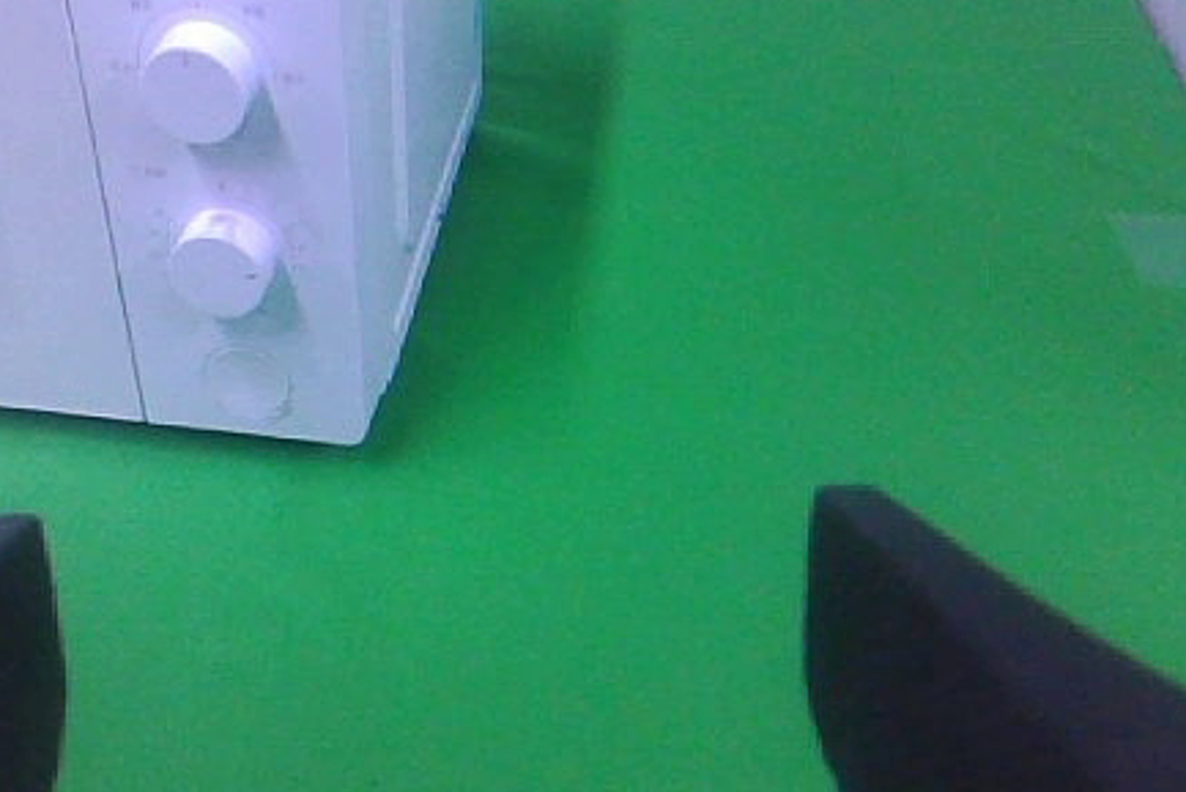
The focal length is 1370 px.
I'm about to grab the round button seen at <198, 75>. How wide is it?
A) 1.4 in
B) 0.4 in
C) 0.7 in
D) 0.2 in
A
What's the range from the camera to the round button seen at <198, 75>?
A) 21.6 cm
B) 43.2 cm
B
